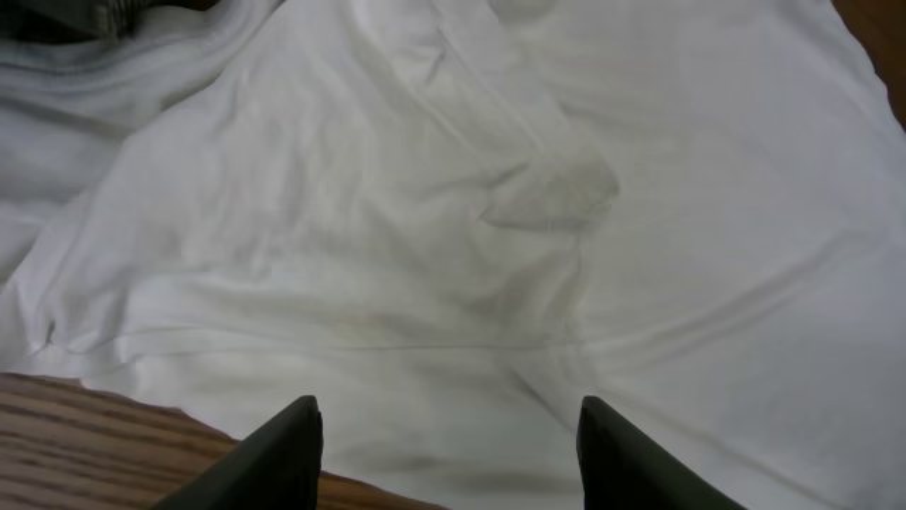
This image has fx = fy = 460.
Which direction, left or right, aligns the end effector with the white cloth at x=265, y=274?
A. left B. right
A
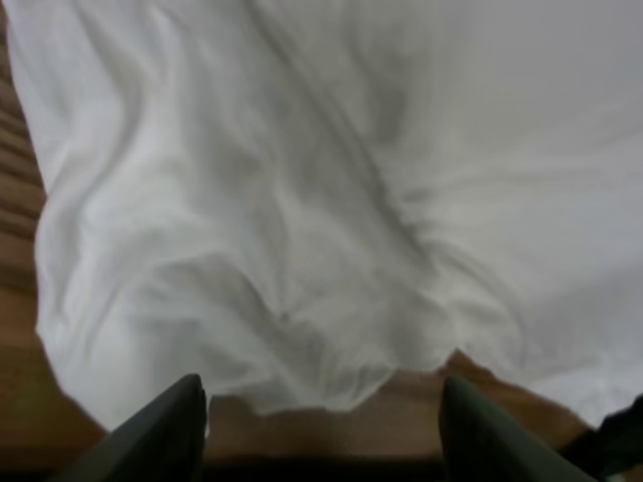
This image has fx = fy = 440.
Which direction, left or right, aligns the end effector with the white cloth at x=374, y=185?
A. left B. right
B
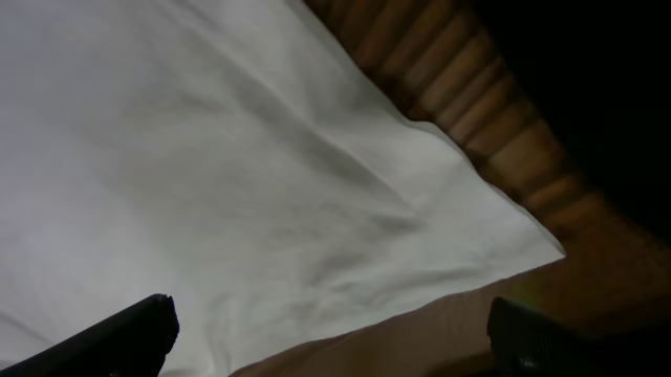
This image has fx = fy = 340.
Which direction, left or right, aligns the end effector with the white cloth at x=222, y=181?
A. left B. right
A
